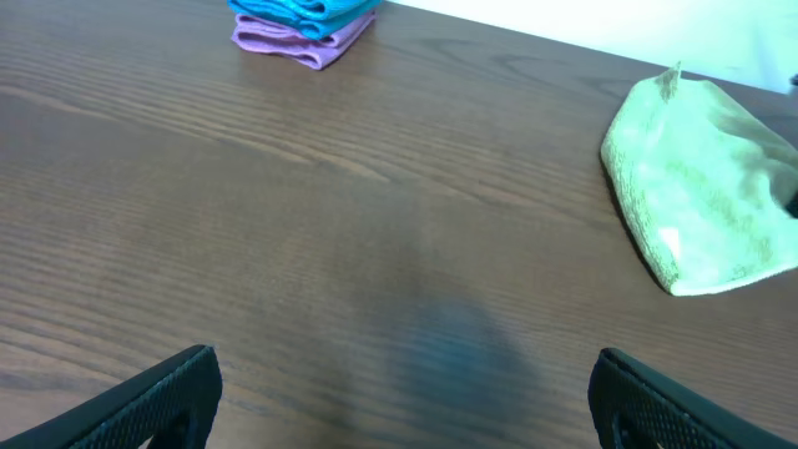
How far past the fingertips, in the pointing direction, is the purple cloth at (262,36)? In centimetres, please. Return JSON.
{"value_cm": 37.7}
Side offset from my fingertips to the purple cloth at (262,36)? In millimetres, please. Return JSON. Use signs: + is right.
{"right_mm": -141}
